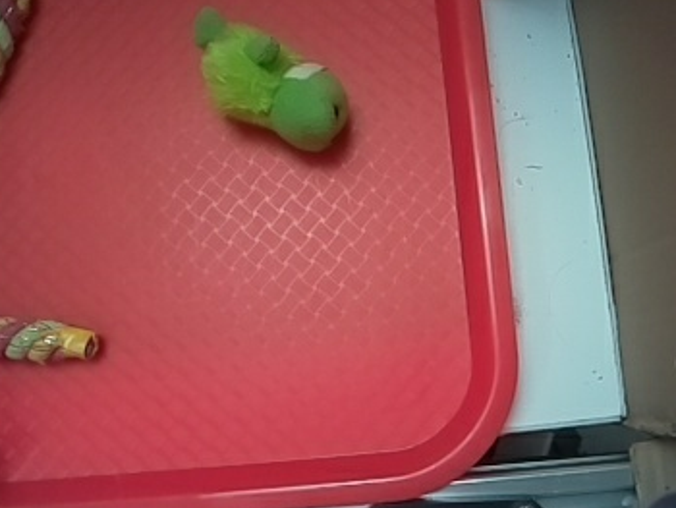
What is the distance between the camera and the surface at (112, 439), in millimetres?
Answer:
308 mm, roughly.
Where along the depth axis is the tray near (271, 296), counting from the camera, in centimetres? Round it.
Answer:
31 cm.
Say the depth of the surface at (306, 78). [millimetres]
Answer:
The surface at (306, 78) sits about 290 mm away.
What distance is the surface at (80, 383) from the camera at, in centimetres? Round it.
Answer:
Estimated at 31 cm.
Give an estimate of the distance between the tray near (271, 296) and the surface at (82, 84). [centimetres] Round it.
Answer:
Roughly 15 cm.
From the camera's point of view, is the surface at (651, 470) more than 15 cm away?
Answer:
yes
